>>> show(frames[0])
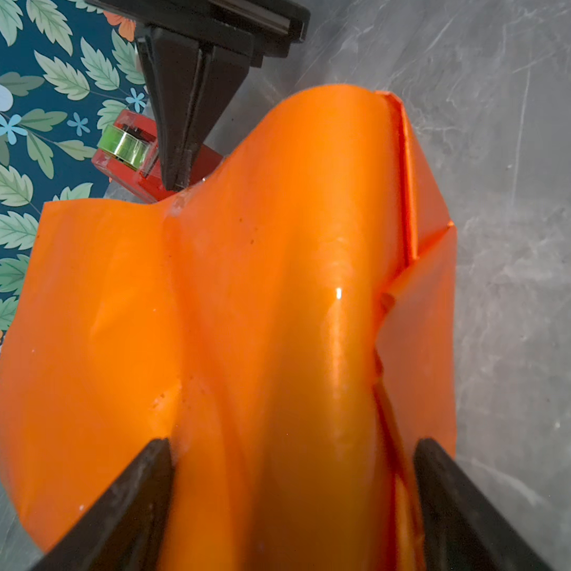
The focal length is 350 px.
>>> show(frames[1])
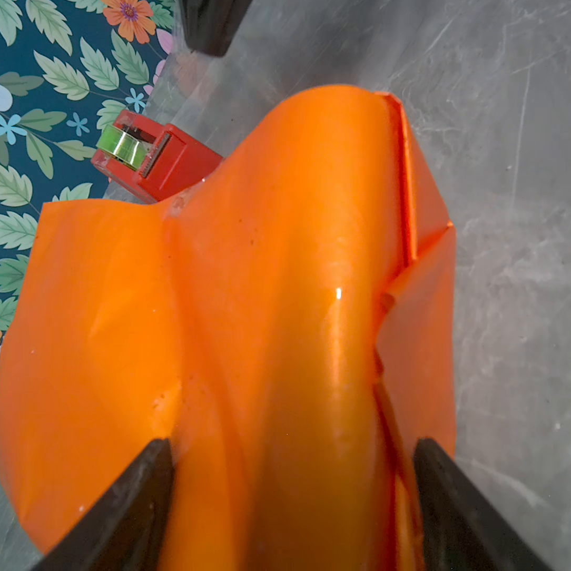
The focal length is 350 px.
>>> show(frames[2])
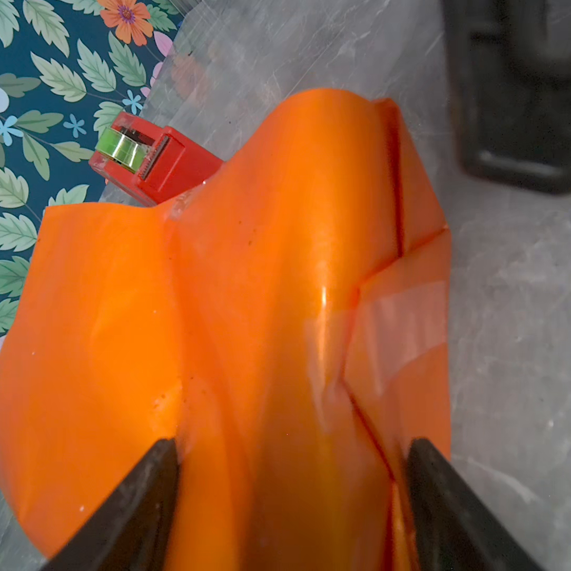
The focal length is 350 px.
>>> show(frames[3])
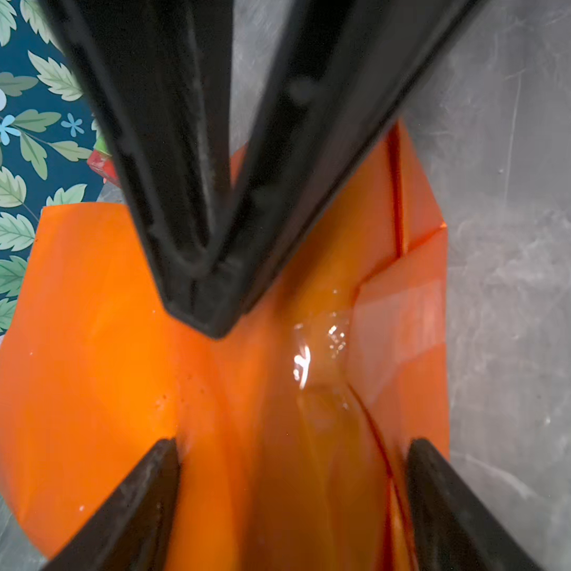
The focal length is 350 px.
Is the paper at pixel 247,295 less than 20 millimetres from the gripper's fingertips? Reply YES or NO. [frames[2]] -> NO.
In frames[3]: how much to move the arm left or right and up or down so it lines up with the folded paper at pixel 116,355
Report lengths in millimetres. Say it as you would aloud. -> Left sixty-two millimetres, up three millimetres.
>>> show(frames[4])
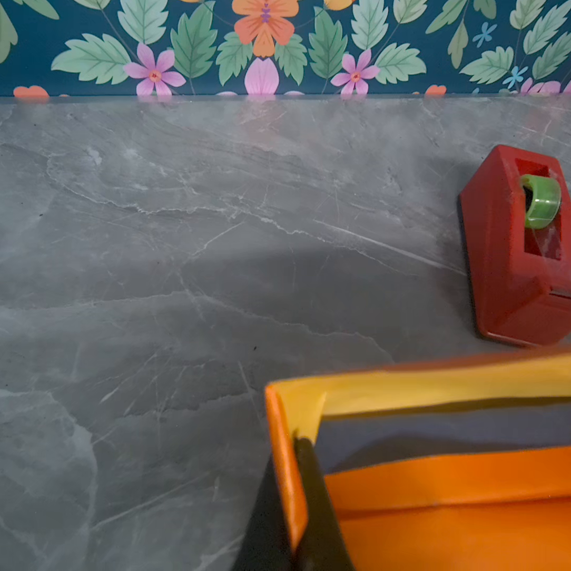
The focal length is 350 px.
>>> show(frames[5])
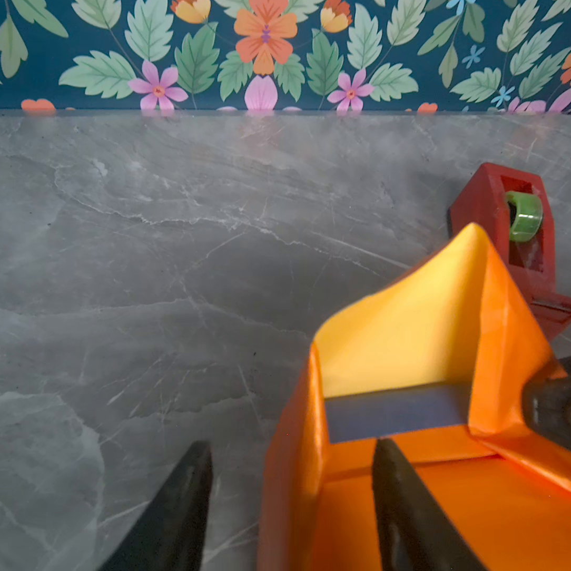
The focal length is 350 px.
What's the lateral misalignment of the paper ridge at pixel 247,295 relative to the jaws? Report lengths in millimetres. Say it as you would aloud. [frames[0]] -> Left eleven millimetres.
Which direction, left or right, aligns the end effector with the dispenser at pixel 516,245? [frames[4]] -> Right.
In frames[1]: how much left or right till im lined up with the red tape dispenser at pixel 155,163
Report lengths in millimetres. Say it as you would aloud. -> Left eighty-eight millimetres.
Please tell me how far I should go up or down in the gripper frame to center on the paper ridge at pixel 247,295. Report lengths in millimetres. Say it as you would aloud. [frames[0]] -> Up forty-one millimetres.
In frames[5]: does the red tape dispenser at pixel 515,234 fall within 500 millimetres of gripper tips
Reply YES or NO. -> YES.
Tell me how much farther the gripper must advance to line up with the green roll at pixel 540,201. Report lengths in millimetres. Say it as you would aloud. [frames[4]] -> One hundred ninety-eight millimetres.
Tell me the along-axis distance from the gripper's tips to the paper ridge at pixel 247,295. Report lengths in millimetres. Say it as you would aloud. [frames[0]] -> Fourteen millimetres.
